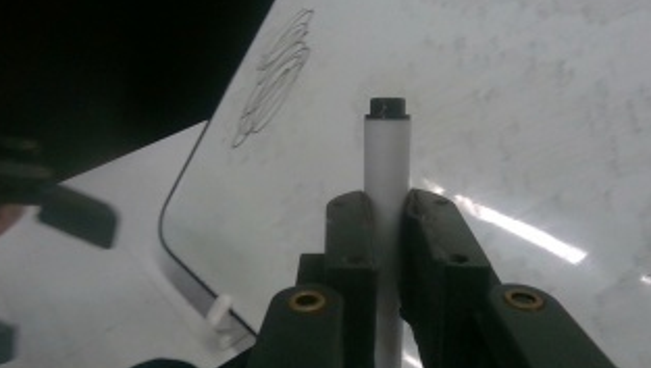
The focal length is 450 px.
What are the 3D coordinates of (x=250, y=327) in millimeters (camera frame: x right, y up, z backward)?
(-46, -88, -275)

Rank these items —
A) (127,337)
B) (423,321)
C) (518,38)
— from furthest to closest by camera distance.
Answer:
1. (127,337)
2. (518,38)
3. (423,321)

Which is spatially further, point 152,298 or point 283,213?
point 152,298

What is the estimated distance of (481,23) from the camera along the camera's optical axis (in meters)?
0.250

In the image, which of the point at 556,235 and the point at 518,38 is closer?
the point at 556,235

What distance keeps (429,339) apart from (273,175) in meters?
0.237

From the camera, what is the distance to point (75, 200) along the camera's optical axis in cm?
24.3

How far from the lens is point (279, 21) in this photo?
35.8 centimetres

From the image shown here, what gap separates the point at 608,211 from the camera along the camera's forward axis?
18.3 centimetres

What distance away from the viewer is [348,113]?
0.286 meters

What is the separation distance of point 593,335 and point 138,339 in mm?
284

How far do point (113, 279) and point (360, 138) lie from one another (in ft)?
0.794

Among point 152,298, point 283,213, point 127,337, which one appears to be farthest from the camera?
point 152,298

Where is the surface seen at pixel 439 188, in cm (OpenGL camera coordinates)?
(5.9, -0.2, -23.2)

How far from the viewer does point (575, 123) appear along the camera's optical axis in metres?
0.203

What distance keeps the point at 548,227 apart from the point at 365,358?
14.9cm

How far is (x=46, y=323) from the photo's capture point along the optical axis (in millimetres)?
343

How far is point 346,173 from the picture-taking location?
0.271 m

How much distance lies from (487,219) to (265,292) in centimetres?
14.1

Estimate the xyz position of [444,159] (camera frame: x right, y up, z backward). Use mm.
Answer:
(62, 13, -236)

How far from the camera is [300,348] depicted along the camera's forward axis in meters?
0.061

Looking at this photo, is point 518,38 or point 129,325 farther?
point 129,325

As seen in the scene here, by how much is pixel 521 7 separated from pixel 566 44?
37 millimetres
